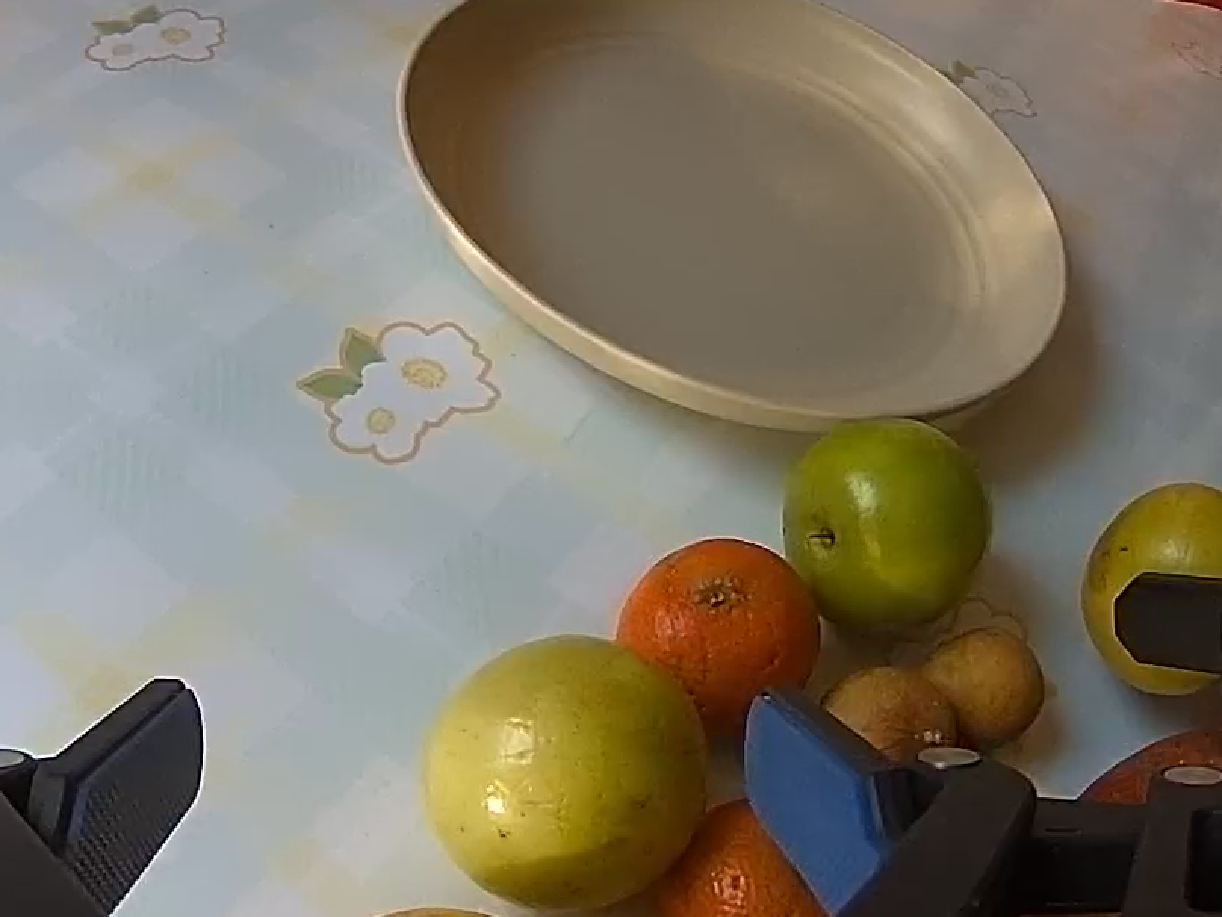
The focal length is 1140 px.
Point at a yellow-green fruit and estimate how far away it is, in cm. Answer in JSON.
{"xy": [564, 758], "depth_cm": 17.1}
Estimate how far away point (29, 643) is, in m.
0.214
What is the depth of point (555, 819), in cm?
16.8
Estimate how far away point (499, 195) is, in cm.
30.2
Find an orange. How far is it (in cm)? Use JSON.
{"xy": [723, 615], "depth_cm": 20.4}
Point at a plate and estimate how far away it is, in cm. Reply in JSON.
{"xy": [723, 191], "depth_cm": 32.1}
